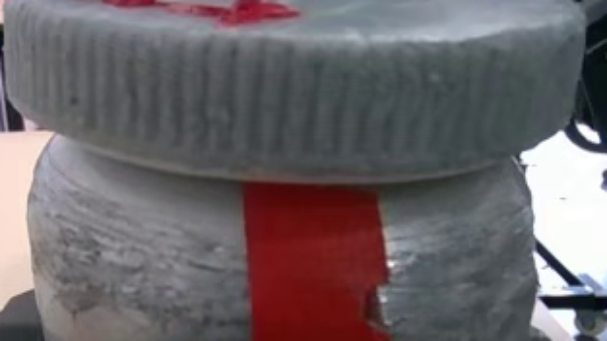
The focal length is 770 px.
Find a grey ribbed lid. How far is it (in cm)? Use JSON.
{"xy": [408, 72], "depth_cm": 5.4}
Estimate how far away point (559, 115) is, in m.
0.061
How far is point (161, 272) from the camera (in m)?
0.058
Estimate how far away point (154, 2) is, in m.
0.062
